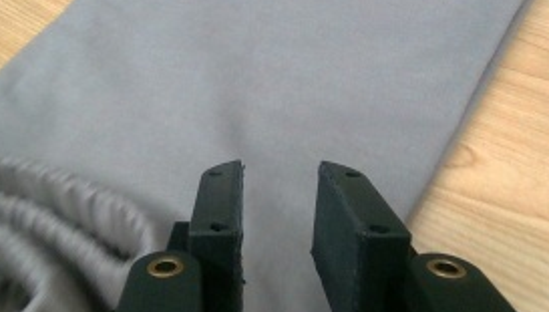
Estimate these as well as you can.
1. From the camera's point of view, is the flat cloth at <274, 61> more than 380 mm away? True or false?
false
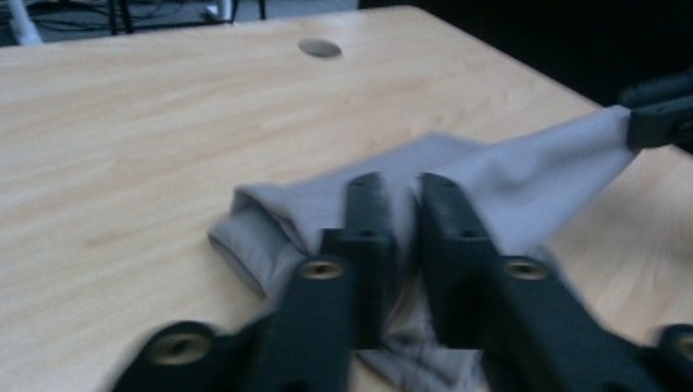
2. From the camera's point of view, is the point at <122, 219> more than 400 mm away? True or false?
false
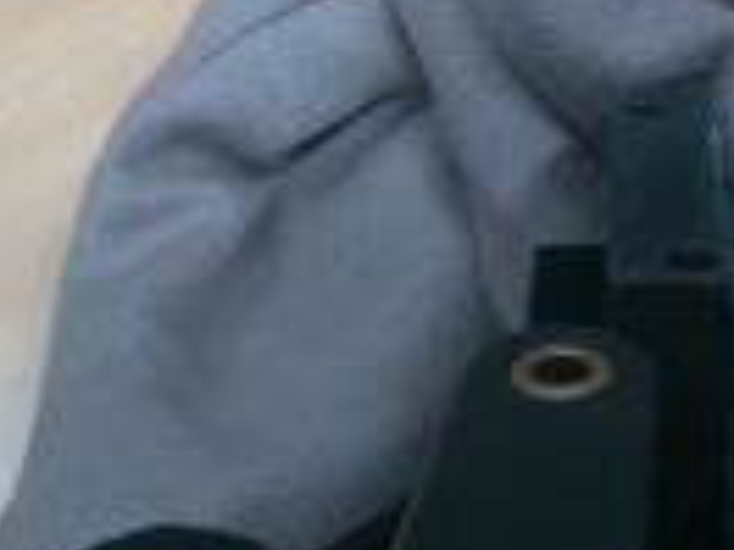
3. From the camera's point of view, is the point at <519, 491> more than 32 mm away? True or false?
true
